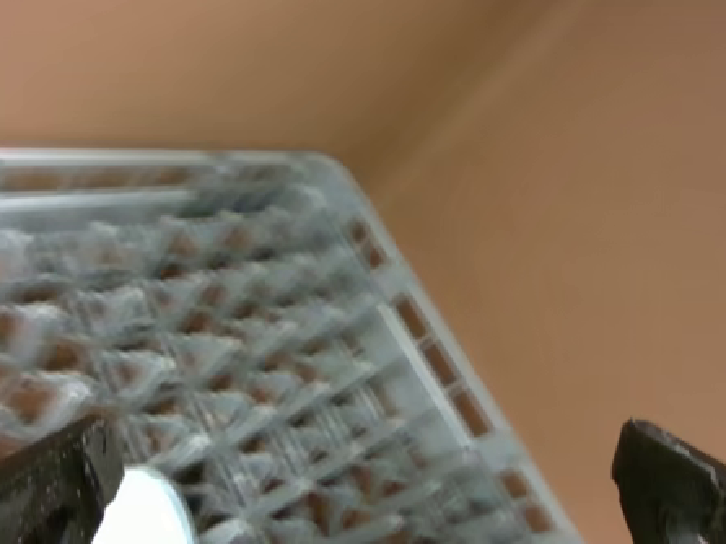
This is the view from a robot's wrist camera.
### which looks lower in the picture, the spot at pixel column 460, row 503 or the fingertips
The spot at pixel column 460, row 503 is lower in the picture.

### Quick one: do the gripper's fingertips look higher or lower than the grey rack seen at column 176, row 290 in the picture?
The gripper's fingertips are lower in the picture.

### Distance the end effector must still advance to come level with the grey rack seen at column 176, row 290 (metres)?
0.317 metres along the approach axis.

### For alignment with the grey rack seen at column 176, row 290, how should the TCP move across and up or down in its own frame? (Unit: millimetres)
Aligning the claw with the grey rack seen at column 176, row 290 in the gripper's frame takes 160 millimetres to the left and 145 millimetres down.

